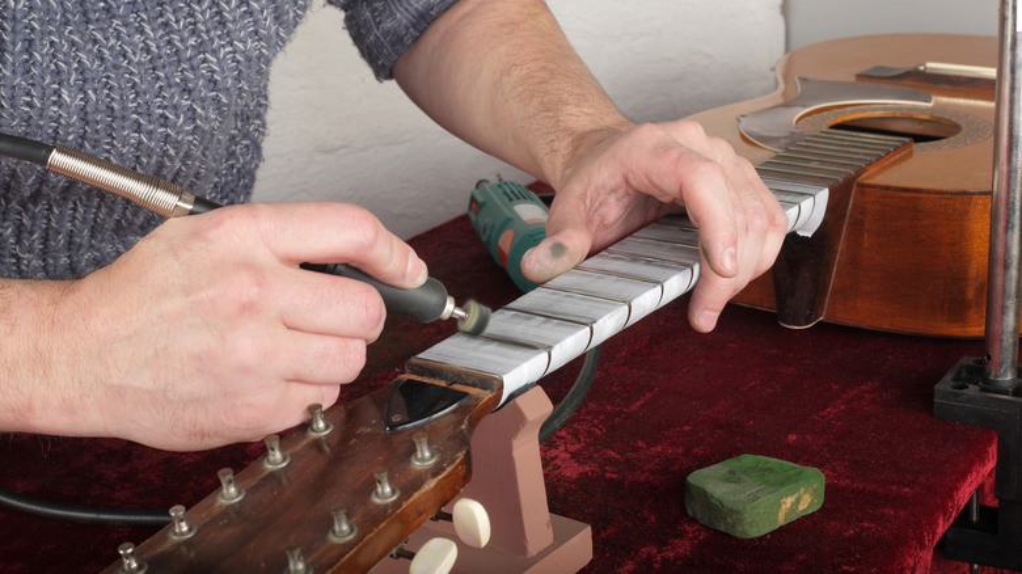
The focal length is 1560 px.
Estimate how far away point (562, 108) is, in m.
1.017
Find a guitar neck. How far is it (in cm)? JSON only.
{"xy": [640, 271], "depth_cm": 85.6}
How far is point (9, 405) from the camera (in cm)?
70.6
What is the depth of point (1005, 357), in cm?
88.5
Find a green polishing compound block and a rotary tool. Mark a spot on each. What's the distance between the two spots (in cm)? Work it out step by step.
Green polishing compound block: pixel (752, 494), depth: about 80.9 cm
Rotary tool: pixel (509, 224), depth: about 111.5 cm
Gap in the image plane: about 19.8 cm
Depth gap = 111.5 - 80.9 = 30.6 cm
Total distance = sqrt(gap in the image plane^2 + depth gap^2) = sqrt(19.8^2 + 30.6^2) = 36.4 cm
